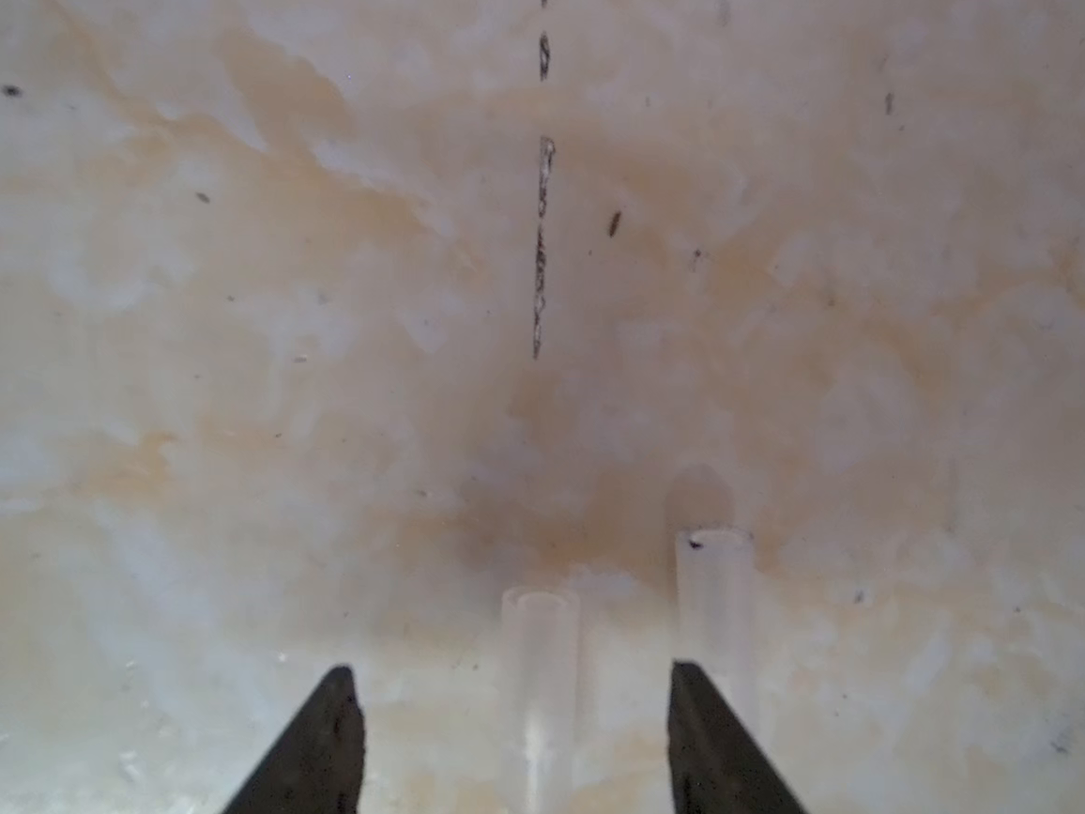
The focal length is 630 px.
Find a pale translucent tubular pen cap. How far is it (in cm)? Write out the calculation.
Location: (537, 665)
Endpoints: (502, 700), (576, 703)
Apparent span = sqrt((576 - 502)^2 + (703 - 700)^2) = 74 px
Actual span: about 1.6 cm
Distance = focal length * actual span / apparent span = 630 * 1.6 / 74 = 13.6 cm
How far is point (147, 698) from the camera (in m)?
0.120
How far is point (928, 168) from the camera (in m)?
0.146
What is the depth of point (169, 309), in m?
0.121
